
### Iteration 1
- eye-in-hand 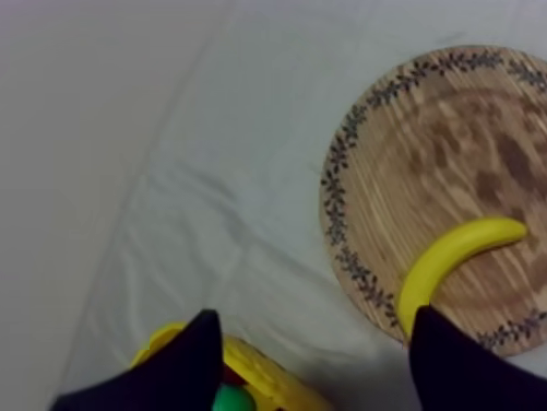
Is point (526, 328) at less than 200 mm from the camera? Nope.
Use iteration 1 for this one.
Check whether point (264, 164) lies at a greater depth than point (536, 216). Yep.

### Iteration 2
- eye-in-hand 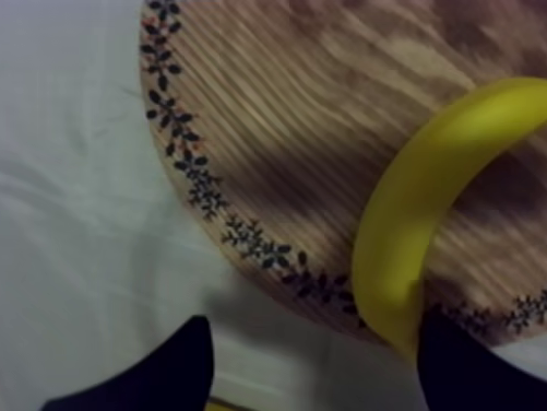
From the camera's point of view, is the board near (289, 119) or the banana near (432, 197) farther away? The board.
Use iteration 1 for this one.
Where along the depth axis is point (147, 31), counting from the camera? 502 mm.

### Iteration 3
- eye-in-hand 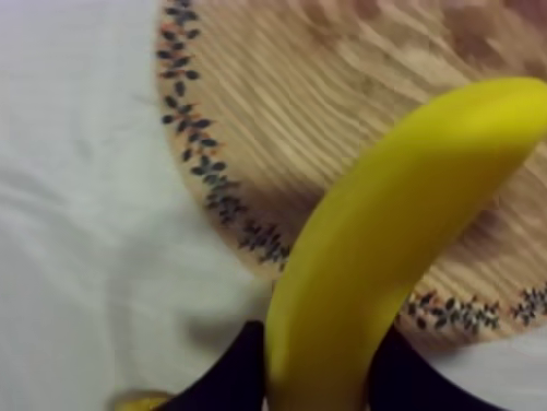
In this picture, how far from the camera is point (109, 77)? 291 mm.

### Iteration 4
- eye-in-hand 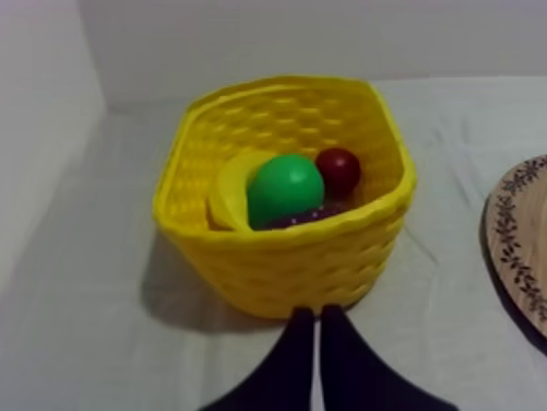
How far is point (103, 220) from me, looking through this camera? 456 mm.
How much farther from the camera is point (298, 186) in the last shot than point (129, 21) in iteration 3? 91 mm.
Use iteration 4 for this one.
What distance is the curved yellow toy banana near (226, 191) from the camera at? 389 mm.
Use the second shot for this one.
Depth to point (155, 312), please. 334 mm.
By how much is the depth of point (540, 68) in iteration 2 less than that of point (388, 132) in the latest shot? 146 mm.
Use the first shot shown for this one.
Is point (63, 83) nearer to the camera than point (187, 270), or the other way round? Point (63, 83).
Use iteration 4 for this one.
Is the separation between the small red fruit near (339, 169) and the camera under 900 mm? Yep.
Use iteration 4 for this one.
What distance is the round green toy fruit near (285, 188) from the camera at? 364 mm.
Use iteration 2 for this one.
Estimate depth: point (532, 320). 210 mm.
